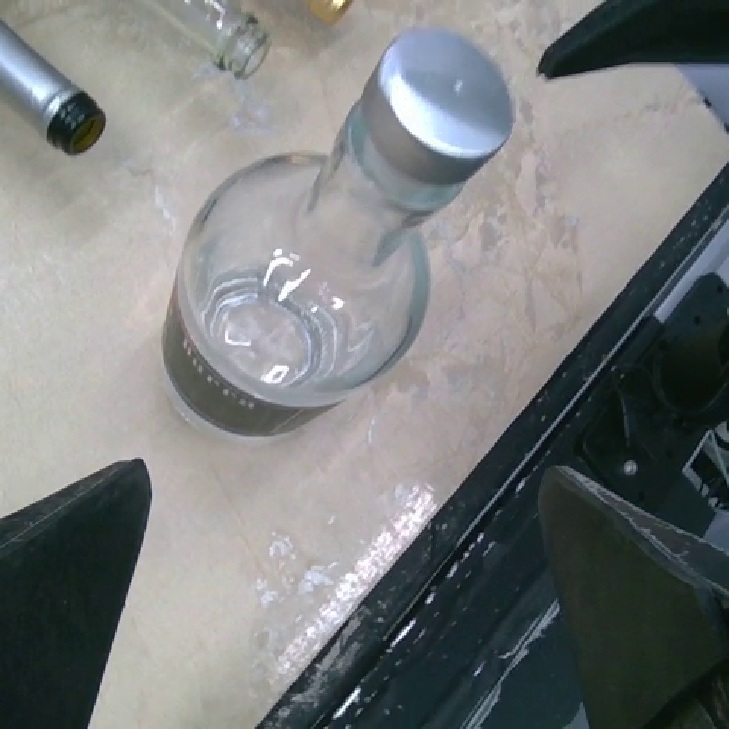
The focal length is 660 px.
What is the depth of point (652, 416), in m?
0.442
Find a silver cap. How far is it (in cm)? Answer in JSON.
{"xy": [436, 107], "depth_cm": 14.0}
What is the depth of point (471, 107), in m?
0.144
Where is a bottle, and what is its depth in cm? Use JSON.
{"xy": [302, 274], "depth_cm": 21.0}
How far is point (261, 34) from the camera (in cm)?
34.2
